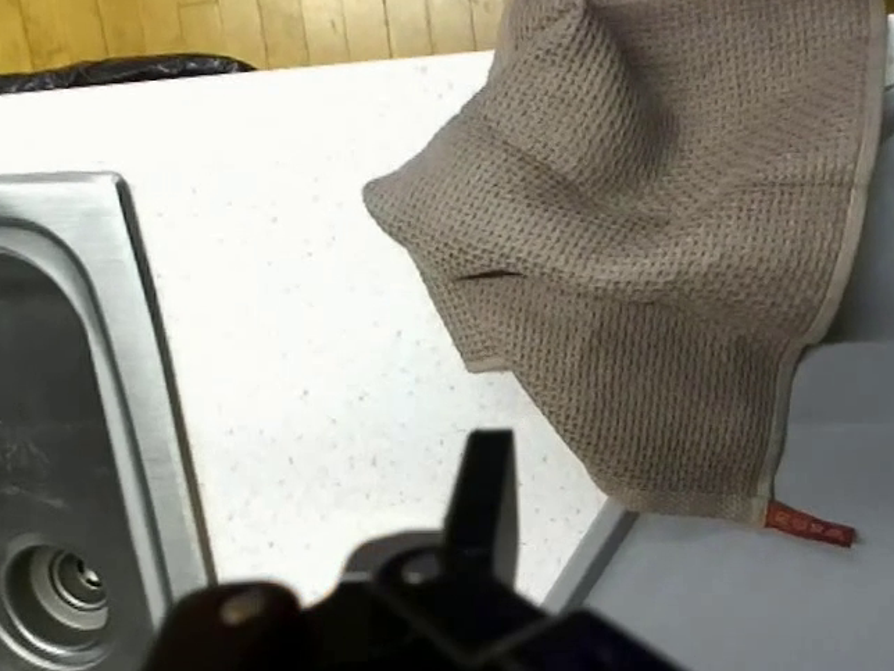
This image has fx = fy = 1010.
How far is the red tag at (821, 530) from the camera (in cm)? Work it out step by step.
Actual span ≈ 4.6 cm
Endpoints: (766, 512), (853, 541)
Span in the image = √((853 − 766)² + (541 − 512)²) = 92 px
Distance = focal length × actual span / span in the image = 1010 × 4.6 / 92 = 50.5 cm
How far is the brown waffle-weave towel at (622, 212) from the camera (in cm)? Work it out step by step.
Actual span ≈ 20.2 cm
Endpoints: (399, 168), (851, 259)
Span in the image = √((851 − 399)² + (259 − 168)²) = 461 px
Distance = focal length × actual span / span in the image = 1010 × 20.2 / 461 = 44.3 cm
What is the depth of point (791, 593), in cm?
53.1
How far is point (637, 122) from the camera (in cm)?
44.5
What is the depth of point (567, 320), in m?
0.472
